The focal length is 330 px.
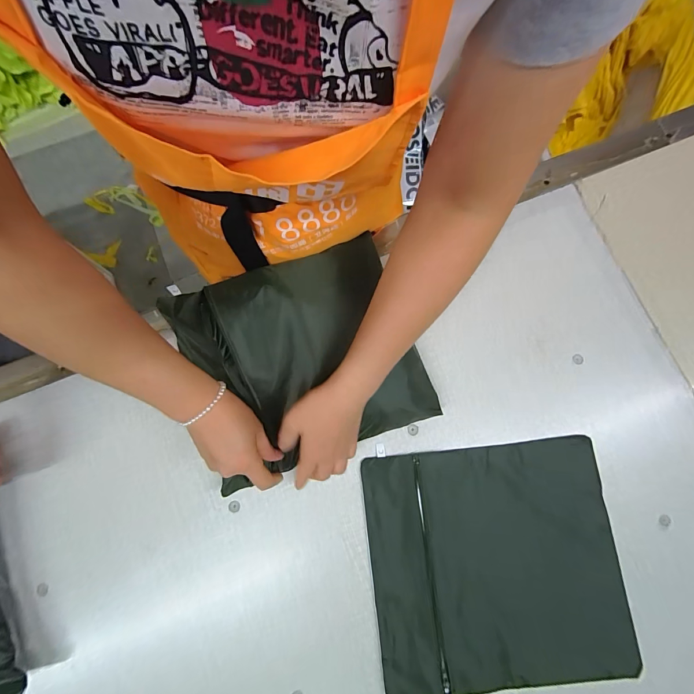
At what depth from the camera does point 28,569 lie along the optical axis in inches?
15.74

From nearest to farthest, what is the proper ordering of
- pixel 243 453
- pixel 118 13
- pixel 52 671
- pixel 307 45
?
1. pixel 118 13
2. pixel 307 45
3. pixel 243 453
4. pixel 52 671

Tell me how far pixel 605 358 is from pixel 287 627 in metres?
0.533

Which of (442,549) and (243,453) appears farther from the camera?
(442,549)

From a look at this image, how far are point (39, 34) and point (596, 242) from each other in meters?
0.585

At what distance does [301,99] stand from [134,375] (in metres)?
0.237

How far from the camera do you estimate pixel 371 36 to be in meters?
0.157

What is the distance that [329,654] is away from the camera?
37.6 centimetres

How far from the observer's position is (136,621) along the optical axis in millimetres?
387

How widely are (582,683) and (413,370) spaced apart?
41.3 centimetres

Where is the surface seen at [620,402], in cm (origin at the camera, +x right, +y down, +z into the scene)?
(36.2, 7.4, 42.7)

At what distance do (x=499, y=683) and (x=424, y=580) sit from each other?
13.6 centimetres

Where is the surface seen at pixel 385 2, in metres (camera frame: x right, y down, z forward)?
(0.017, -0.147, 0.146)

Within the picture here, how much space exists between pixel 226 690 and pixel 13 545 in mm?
312

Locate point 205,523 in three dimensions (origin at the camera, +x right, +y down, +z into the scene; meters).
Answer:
(-0.175, 0.221, 0.406)

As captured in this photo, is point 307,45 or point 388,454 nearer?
point 307,45

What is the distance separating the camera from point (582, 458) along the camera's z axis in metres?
0.414

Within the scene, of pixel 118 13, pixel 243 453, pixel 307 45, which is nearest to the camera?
pixel 118 13

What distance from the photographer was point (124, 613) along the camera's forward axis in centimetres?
38.9

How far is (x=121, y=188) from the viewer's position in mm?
1409

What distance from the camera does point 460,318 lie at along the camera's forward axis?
0.452 meters

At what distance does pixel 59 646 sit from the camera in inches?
15.11

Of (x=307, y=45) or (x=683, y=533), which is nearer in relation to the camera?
(x=307, y=45)
